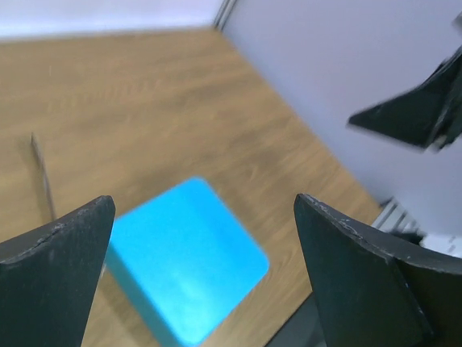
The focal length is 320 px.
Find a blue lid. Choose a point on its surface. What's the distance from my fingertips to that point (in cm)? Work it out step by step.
Where the fingertips would meet: pixel (202, 203), depth ≈ 14.9 cm
Blue lid: pixel (186, 255), depth ≈ 42.1 cm
Ahead = object depth - fingertip depth = 42.1 - 14.9 = 27.2 cm
Right of the fingertips ≈ -2.5 cm
Down from the fingertips ≈ 10.2 cm
Straight-line distance = sqrt(ahead^2 + right^2 + down^2) = sqrt(27.2^2 + (-2.5)^2 + 10.2^2) = 29.2 cm
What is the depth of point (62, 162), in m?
0.501
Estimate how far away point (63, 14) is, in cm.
66.1
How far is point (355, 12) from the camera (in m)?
0.731
